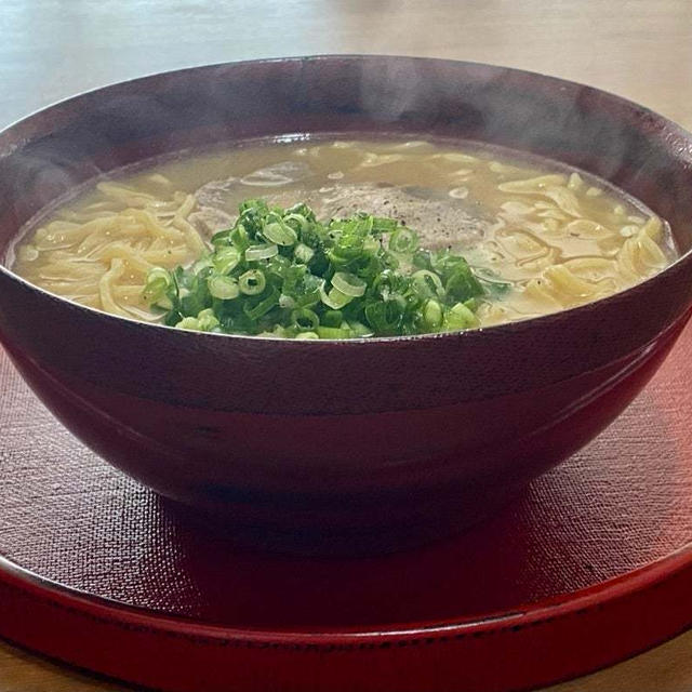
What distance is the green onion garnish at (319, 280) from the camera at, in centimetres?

38.9 cm

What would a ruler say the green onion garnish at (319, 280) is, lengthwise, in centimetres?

8.7 cm

